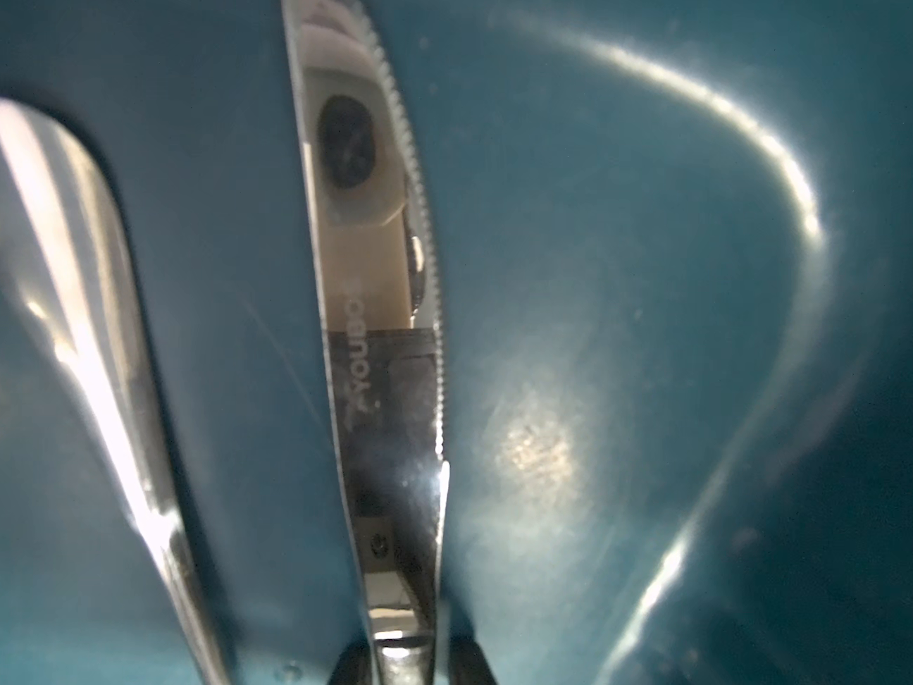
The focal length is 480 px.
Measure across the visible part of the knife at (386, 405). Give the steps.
True size ~ 1.6 cm
Edge pixels: (332, 412), (442, 399)
Apparent size = sqrt((442 - 332)**2 + (412 - 399)**2) = 111 px
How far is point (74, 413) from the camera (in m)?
0.067
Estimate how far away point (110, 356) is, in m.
0.063
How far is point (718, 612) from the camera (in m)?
0.085
